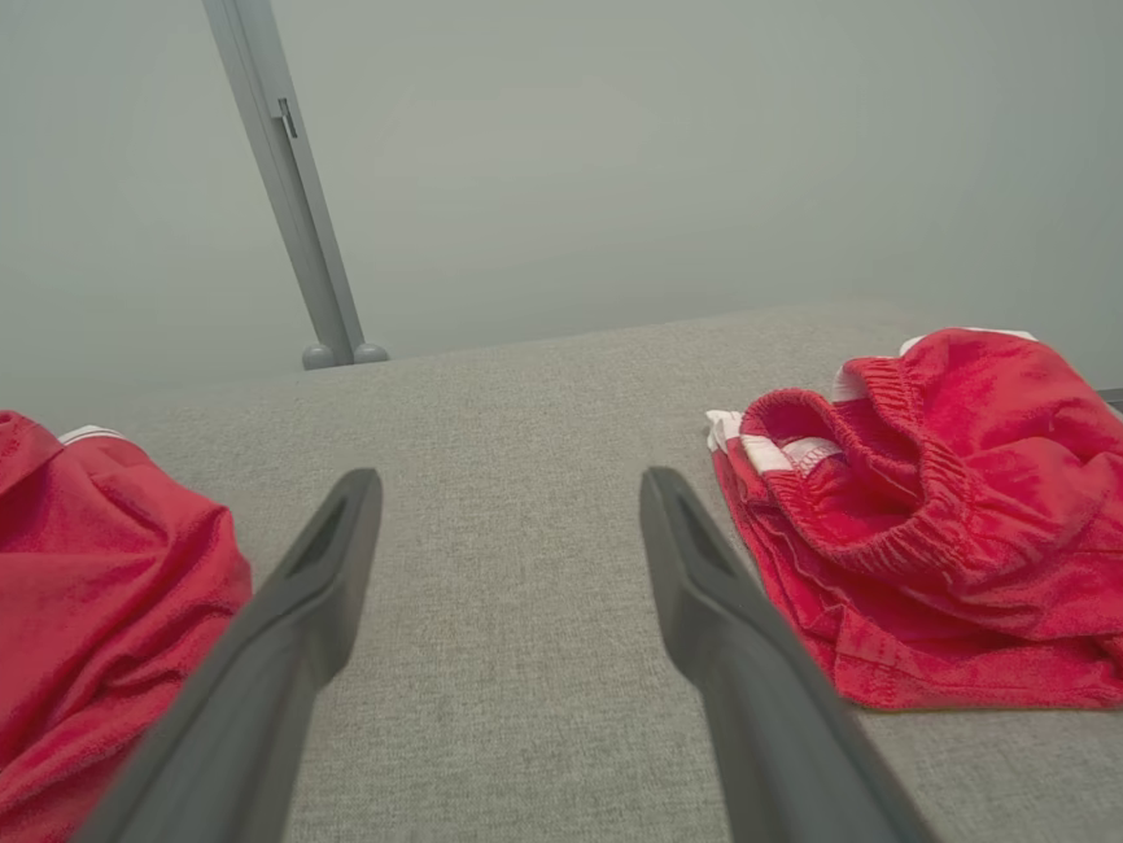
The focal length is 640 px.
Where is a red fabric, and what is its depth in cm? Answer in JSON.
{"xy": [997, 568], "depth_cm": 17.4}
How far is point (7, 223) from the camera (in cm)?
67.4
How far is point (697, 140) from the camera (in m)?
0.627
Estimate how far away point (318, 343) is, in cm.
76.9
